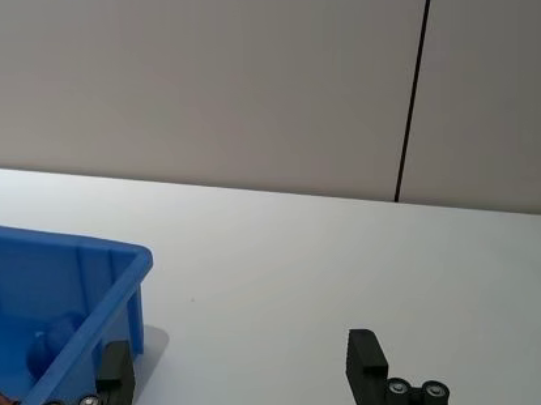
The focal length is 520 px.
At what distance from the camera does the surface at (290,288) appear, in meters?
0.43 m.

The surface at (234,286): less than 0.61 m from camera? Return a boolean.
True

